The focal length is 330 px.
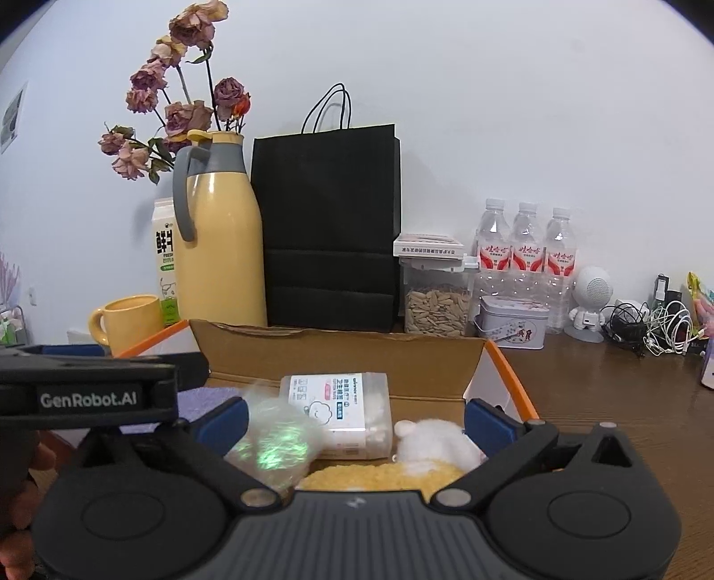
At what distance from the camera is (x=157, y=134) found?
62.1 cm

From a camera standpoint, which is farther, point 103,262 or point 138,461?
point 103,262

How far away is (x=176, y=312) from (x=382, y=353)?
0.408m

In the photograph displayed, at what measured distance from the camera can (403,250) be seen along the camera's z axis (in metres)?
0.441

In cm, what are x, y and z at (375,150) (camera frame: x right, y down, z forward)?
(2.7, -25.5, 44.6)

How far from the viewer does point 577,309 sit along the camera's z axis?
0.518m

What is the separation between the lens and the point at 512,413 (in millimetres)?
203

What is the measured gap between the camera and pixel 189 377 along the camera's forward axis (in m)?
0.136

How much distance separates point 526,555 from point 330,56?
0.733 metres

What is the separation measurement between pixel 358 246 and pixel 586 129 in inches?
19.97

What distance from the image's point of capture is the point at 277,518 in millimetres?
49

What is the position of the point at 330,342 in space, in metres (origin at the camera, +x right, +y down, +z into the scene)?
(-0.027, 0.020, 0.326)

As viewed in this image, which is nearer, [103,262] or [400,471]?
[400,471]

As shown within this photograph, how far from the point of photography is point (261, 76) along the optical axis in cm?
53.7

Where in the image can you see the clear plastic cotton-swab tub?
(338,412)

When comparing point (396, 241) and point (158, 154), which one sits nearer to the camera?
point (396, 241)

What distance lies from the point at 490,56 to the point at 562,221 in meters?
0.345

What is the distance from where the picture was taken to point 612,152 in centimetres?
43.6
